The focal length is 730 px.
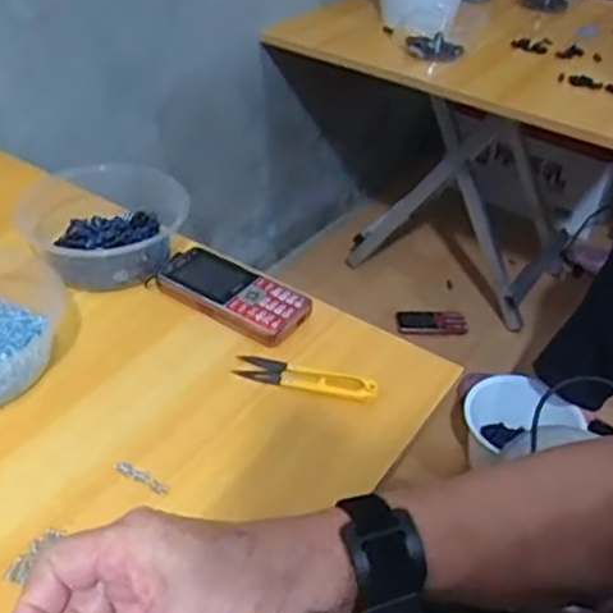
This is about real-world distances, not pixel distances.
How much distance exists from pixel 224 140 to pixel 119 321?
0.738 metres

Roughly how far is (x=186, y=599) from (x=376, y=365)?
0.944ft

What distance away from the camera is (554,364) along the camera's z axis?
1.042 meters

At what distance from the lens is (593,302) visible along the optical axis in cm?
96.3

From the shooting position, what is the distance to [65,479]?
471 millimetres

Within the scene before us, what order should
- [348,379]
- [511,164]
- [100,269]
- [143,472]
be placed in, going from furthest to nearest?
[511,164] > [100,269] > [348,379] > [143,472]

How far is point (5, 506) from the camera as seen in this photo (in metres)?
0.453

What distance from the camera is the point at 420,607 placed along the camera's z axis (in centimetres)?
36.5

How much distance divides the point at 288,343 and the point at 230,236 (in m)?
0.836

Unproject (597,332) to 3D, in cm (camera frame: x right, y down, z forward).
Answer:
(39.0, 3.4, 99.7)

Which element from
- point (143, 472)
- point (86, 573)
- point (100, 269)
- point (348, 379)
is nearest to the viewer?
point (86, 573)

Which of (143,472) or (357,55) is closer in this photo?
(143,472)

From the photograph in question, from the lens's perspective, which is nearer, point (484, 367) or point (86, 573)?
point (86, 573)

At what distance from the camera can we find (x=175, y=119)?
1164 mm

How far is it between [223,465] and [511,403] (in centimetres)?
76.7

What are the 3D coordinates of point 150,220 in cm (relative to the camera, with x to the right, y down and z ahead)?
(-14.7, -8.1, 68.5)

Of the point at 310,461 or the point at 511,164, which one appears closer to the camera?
the point at 310,461

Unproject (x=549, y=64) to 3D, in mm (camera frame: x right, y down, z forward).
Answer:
(368, -367, 1102)

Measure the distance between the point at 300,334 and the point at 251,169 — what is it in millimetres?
836

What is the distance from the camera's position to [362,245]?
1.517m

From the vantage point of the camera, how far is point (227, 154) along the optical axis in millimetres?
1294

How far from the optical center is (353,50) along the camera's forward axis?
3.610ft

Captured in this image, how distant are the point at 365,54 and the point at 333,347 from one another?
66.9 cm
